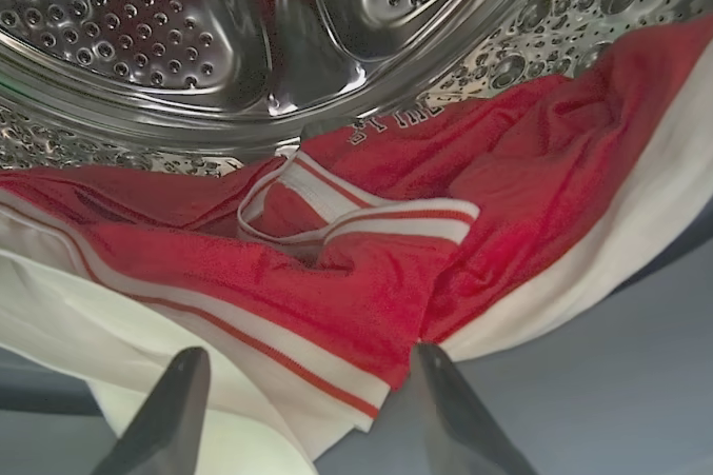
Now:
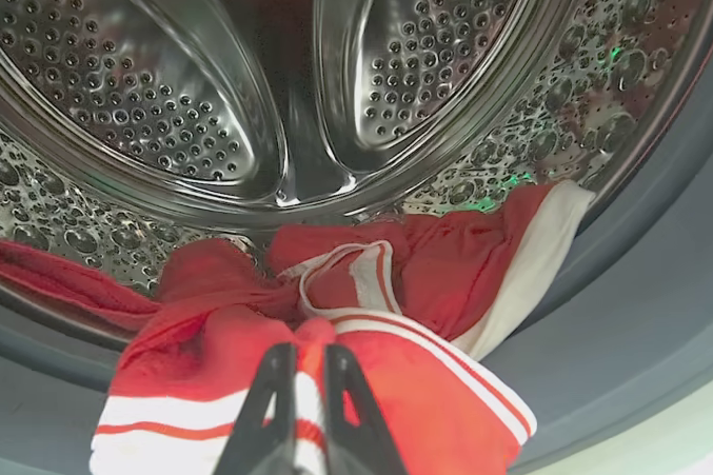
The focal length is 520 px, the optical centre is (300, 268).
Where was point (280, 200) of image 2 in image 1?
[272, 108]
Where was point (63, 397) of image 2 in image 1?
out of view
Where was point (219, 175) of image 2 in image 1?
[193, 81]
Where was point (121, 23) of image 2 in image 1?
out of view
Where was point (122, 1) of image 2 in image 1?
out of view
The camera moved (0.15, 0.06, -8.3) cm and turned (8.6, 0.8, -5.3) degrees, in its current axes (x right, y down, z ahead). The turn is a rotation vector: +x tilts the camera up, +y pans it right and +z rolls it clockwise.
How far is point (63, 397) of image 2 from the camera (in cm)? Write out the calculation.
Match in image 1: out of view, so can't triangulate
Depth by eye ≈ 19.2 cm
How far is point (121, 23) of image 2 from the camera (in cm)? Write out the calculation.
Match in image 1: out of view, so can't triangulate
Depth by eye ≈ 36.3 cm
